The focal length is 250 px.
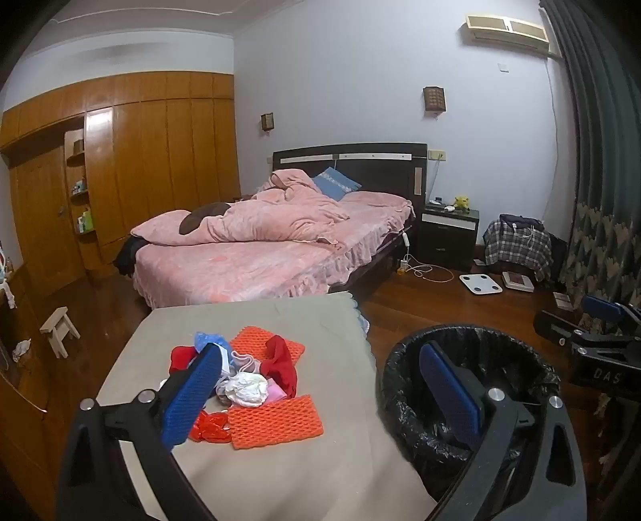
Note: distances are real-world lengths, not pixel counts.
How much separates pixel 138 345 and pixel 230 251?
73.4 centimetres

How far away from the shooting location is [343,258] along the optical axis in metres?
1.22

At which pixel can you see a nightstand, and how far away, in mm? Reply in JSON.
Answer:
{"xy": [449, 233], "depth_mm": 1742}

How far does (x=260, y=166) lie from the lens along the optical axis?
3.18m

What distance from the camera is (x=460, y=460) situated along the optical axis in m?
0.20

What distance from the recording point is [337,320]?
21.71 inches

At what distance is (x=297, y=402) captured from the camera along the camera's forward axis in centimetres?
32.6

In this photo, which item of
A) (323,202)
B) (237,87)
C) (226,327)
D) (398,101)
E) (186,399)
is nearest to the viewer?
(186,399)

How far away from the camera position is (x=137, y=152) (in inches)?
82.77

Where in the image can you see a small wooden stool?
(60, 329)

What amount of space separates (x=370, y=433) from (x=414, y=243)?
6.255 feet

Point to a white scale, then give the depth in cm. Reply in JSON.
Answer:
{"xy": [481, 283], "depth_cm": 156.3}

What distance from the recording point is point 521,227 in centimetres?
144.2

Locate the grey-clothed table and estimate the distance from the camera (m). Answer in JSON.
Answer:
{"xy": [281, 473], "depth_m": 0.236}

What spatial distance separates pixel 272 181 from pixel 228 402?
1670 millimetres

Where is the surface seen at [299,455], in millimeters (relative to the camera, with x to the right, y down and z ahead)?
(-29, 245, 263)

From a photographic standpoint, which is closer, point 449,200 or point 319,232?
point 319,232

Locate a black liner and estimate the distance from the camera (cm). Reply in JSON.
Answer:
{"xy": [405, 385], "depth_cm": 34.0}

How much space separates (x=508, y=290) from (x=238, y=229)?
1.90 m

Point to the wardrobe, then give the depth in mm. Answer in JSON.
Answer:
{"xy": [140, 168], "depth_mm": 2216}

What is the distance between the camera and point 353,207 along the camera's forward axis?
74.37 inches

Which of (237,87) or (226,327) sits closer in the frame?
(226,327)

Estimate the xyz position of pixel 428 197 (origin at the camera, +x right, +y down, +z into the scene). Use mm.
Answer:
(1009, -706, 2075)
